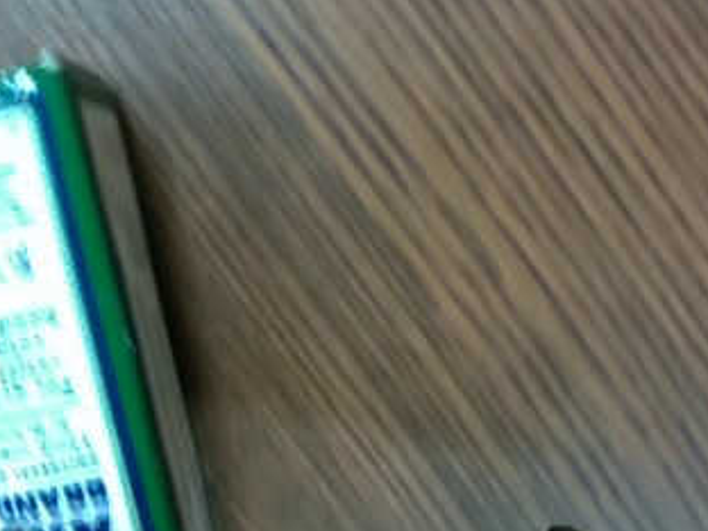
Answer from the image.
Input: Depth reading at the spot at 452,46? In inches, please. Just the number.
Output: 4.5
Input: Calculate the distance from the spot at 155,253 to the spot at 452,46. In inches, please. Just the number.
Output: 2.2
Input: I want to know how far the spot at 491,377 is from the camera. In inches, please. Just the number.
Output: 4.7
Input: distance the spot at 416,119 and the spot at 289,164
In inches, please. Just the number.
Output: 0.8
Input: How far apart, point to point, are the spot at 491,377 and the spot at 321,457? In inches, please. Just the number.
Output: 1.2
